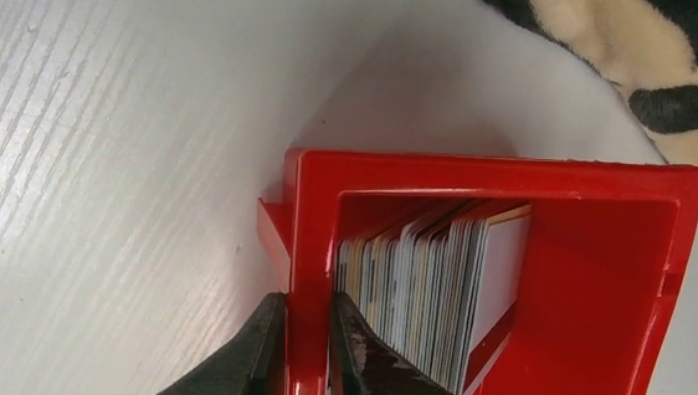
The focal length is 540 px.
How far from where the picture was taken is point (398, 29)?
0.202 m

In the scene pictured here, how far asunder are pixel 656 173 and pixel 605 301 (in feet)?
0.163

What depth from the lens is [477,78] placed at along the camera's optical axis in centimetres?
21.6

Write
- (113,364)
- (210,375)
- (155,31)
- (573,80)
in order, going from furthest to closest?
(573,80) > (113,364) > (155,31) > (210,375)

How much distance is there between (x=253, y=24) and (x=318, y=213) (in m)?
0.090

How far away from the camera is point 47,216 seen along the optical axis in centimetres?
18.1

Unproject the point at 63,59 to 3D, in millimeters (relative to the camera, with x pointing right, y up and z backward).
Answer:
(-93, 45, -172)

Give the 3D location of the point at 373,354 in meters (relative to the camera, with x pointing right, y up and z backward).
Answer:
(0.004, -0.028, -0.095)

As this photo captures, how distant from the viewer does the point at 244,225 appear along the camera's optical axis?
0.202 meters

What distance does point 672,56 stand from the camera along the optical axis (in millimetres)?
195

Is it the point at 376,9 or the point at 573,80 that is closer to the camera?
the point at 376,9

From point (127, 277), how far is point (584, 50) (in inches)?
7.60

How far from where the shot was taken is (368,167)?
12.9 cm

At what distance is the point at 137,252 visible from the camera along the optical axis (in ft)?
0.632

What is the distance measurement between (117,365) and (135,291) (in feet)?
0.106

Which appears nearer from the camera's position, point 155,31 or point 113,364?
point 155,31

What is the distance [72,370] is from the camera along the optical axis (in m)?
0.195

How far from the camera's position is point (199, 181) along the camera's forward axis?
0.636 ft

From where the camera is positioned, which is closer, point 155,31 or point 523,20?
point 155,31

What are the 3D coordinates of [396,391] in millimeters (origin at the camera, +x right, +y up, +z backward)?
(7, -29, -78)

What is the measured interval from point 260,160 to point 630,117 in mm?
159

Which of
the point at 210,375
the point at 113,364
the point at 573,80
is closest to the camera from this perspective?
the point at 210,375

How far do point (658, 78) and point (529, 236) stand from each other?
0.236 ft
